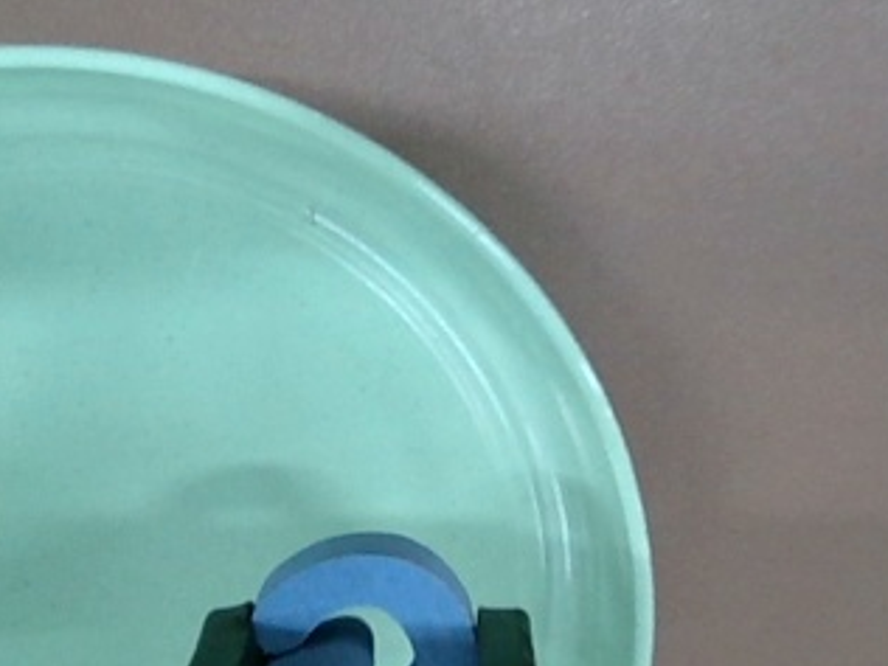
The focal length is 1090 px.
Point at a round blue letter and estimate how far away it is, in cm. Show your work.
Pixel: (363, 650)
Opposite edges: (272, 660), (475, 633)
Size in the image = √((475 - 272)² + (660 - 633)²) = 205 px
True size ≈ 2.8 cm
Depth = focal length × true size / size in the image = 1090 × 2.8 / 205 = 14.9 cm
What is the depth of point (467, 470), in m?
0.195
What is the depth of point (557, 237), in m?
0.198
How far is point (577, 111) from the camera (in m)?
0.195
